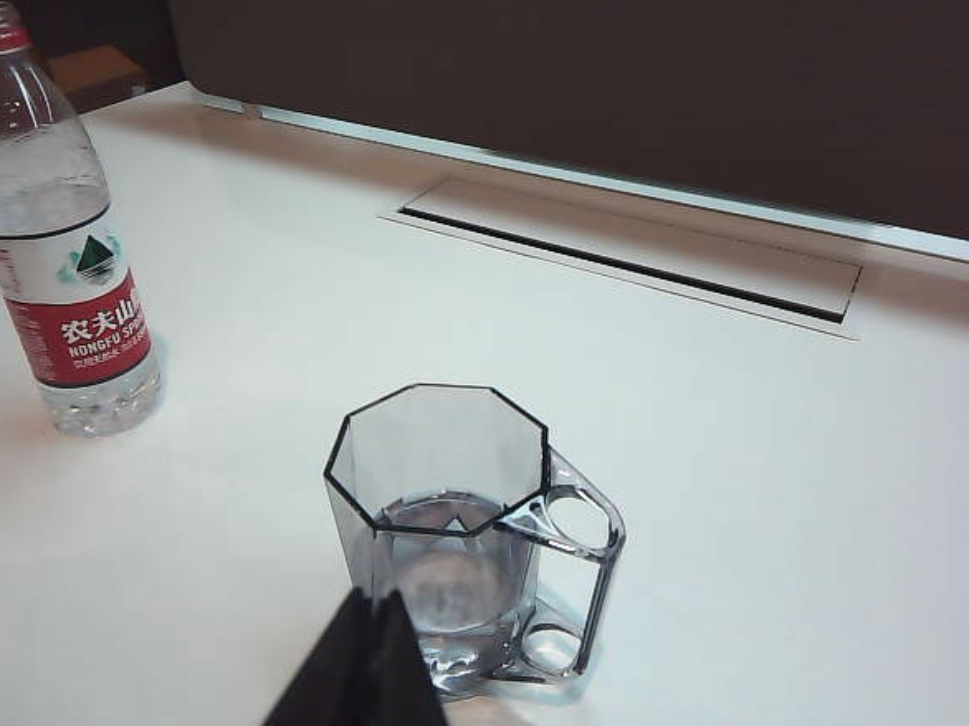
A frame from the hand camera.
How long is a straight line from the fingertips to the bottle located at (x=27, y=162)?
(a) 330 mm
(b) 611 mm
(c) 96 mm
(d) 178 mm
a
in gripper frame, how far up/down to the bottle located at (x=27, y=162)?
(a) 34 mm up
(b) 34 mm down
b
